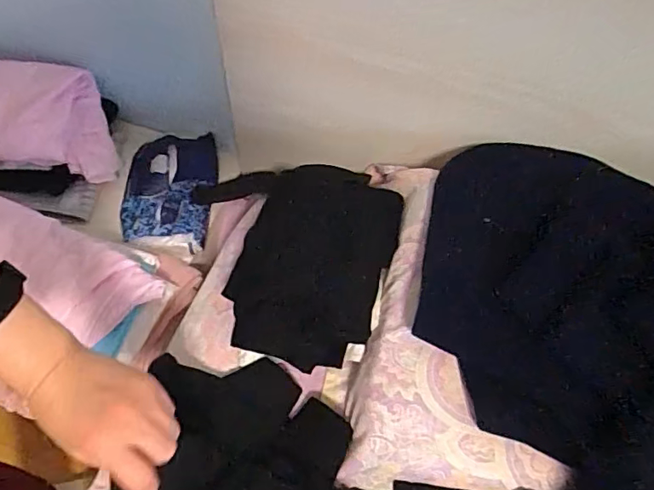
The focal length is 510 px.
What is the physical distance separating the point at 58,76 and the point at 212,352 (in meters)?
0.47

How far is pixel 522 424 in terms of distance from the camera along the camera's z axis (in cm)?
46.0

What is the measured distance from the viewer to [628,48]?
46.8 centimetres

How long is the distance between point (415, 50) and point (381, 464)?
414mm

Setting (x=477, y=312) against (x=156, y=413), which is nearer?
(x=156, y=413)

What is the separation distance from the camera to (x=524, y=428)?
0.46 m

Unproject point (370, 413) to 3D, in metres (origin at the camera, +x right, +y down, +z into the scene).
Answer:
(0.041, 0.158, 0.479)

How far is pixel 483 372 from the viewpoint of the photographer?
473 millimetres

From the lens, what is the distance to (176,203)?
0.74 meters

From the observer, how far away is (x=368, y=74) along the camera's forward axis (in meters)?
0.58

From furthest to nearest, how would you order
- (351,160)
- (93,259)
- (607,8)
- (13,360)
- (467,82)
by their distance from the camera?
(351,160) → (93,259) → (467,82) → (607,8) → (13,360)

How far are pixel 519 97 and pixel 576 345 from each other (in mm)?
258

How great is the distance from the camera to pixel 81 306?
60.3 centimetres

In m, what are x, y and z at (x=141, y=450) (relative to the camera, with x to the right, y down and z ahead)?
(-0.135, 0.150, 0.375)

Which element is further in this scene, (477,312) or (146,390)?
(477,312)

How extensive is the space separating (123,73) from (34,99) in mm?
124

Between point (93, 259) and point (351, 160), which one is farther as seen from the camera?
point (351, 160)

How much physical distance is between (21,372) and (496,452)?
15.32 inches

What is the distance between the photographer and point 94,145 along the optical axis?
0.73 meters

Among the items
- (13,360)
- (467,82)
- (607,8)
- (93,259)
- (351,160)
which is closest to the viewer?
(13,360)

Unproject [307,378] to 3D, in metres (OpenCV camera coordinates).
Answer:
(-0.020, 0.142, 0.547)

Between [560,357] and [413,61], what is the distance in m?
0.33

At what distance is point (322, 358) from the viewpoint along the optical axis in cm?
54.5
